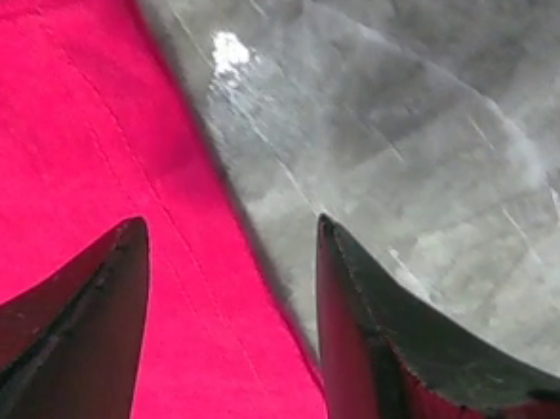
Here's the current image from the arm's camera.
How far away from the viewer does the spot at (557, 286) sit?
About 181 mm from the camera.
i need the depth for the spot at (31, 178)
Depth: 166 mm.
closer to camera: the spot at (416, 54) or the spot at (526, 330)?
I'd say the spot at (416, 54).
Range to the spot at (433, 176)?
The depth is 160 mm.
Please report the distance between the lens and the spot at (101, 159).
I'd say 161 mm.
